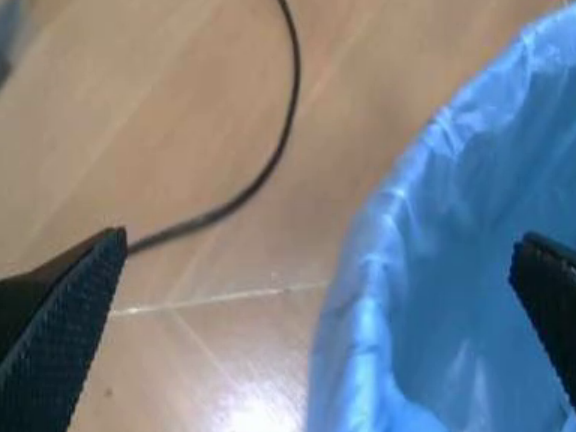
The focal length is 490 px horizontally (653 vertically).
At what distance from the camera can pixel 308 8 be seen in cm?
51.4

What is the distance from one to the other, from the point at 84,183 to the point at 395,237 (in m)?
0.387

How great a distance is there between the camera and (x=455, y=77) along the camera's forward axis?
47.6cm

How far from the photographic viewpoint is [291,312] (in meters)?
0.420

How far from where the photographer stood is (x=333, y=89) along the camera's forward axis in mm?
482

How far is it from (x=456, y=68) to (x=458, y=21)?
0.041 metres

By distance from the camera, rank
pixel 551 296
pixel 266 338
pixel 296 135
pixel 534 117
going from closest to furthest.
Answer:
1. pixel 551 296
2. pixel 534 117
3. pixel 266 338
4. pixel 296 135

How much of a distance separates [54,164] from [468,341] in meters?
0.401

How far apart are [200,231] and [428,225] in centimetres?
28.2

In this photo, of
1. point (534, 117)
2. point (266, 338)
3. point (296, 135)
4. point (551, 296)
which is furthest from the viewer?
point (296, 135)

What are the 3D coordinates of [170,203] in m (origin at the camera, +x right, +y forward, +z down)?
(-0.110, 0.460, -0.009)

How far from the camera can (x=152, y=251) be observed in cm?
44.7

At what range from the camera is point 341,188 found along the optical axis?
17.75 inches

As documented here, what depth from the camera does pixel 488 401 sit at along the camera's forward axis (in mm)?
324

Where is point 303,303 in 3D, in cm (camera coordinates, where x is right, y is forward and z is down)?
(1.4, 42.2, 5.7)

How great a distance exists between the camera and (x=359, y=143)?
0.462m

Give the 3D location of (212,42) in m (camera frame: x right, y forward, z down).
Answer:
(-0.078, 0.512, -0.135)

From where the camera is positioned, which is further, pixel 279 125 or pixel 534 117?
pixel 279 125

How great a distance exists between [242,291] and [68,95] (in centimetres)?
25.1

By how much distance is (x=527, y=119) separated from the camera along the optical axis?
19.3 centimetres

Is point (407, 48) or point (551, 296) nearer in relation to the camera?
point (551, 296)

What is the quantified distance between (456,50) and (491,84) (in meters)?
0.331
